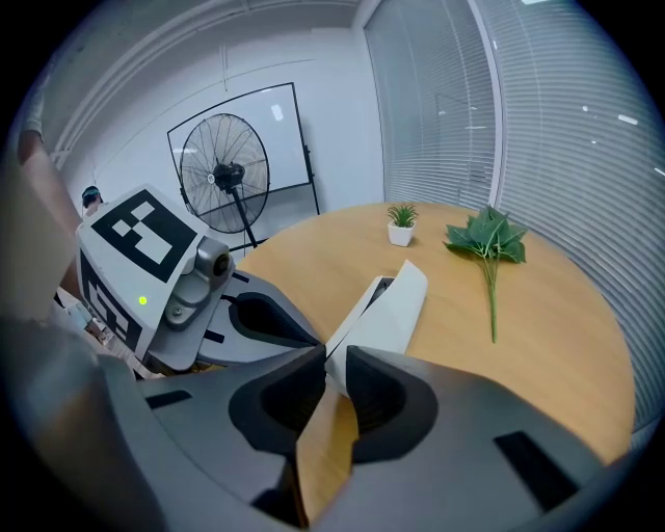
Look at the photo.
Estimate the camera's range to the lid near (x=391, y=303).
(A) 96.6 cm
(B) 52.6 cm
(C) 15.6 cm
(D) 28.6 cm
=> (C) 15.6 cm
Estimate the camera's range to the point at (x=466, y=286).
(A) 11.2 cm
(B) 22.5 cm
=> (B) 22.5 cm
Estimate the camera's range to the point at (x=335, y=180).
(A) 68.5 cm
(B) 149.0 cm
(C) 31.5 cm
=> (B) 149.0 cm
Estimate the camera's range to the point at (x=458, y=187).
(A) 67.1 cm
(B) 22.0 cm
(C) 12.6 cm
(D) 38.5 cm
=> (A) 67.1 cm
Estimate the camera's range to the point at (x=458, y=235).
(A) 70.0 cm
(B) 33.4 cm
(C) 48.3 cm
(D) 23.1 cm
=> (B) 33.4 cm
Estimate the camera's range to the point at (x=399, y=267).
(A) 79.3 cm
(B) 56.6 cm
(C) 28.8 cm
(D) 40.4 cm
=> (C) 28.8 cm
